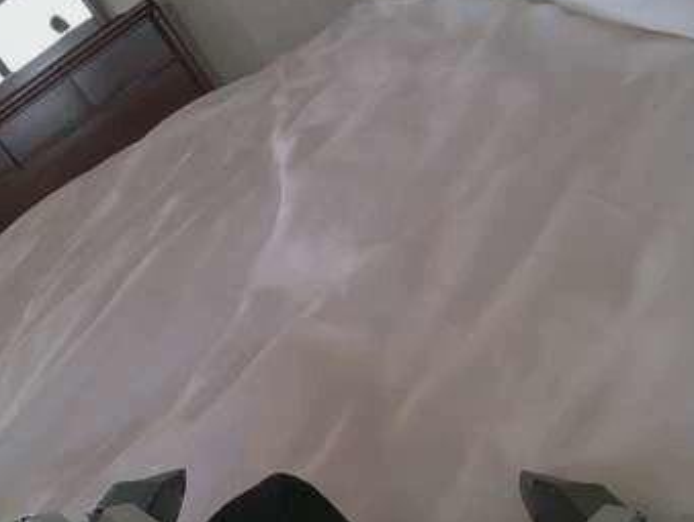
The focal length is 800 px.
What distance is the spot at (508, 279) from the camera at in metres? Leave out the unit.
0.287

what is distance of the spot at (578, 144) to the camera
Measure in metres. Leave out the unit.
0.336

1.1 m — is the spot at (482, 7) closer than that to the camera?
yes

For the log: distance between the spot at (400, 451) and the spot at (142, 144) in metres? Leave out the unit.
1.239

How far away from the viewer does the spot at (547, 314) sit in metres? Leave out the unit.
0.259

